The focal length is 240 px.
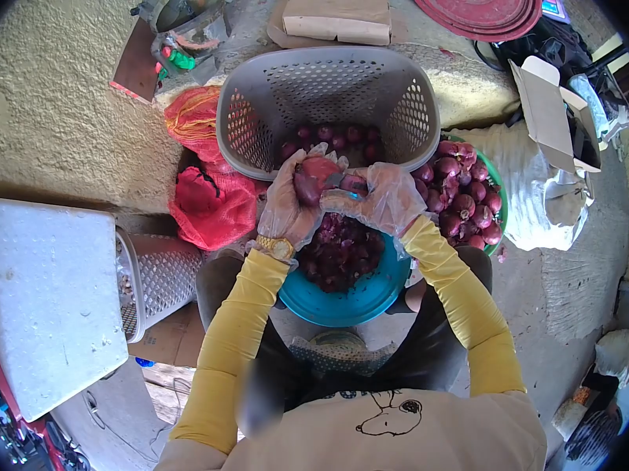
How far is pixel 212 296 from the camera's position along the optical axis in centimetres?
33.3

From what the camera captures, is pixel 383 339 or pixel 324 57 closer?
pixel 324 57

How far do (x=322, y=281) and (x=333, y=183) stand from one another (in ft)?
1.799

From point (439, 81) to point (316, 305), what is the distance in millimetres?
743

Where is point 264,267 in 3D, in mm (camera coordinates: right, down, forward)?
(-63, 40, 301)

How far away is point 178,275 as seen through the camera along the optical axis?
2.101 feet

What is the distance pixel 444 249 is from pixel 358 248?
486 mm

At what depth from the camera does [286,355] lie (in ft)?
1.289

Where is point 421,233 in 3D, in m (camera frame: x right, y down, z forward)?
(0.146, -0.003, 0.309)

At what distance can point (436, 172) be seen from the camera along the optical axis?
0.506 m

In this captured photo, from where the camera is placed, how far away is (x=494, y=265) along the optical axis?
787mm

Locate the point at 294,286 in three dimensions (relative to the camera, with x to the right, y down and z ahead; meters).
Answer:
(-0.059, 0.150, 0.708)

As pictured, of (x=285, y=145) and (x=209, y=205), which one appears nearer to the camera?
(x=209, y=205)

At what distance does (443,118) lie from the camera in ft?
2.344

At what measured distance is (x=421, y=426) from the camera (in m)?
0.181

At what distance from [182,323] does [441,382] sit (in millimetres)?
843

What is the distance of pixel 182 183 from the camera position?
2.297 feet

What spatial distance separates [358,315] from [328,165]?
1.619 feet

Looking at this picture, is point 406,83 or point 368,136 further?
point 368,136

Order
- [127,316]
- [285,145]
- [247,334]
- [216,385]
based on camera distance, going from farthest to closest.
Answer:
[285,145] > [127,316] > [247,334] > [216,385]

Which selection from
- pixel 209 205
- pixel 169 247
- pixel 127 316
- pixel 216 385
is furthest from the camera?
pixel 209 205

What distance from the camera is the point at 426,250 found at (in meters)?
0.301

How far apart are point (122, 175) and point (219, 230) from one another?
35.0 cm
